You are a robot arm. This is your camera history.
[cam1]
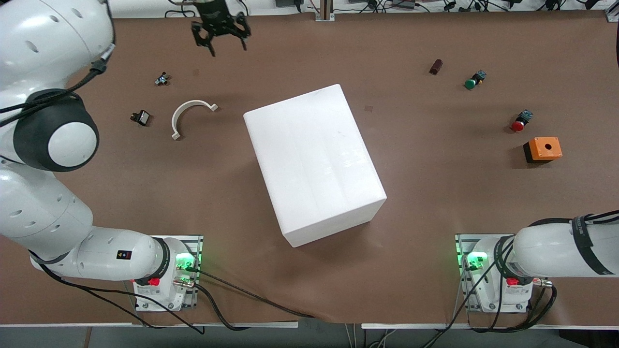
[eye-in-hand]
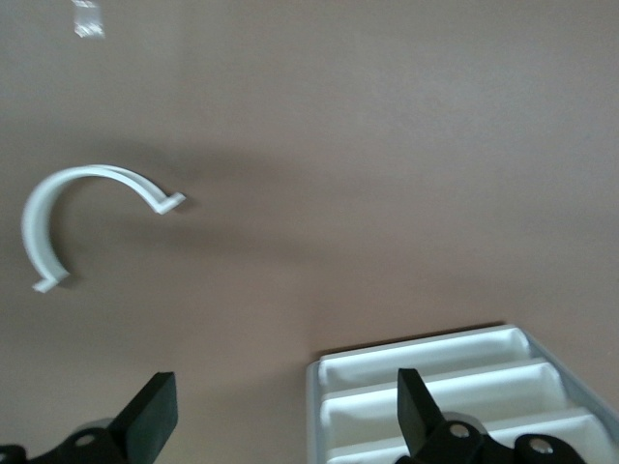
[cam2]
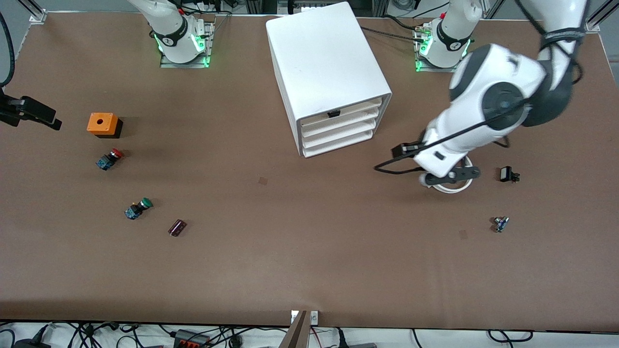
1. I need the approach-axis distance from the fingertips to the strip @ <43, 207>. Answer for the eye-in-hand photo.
I'd say 250 mm.
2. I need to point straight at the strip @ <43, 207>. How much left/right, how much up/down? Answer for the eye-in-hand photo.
285 mm to the left and 71 mm up.
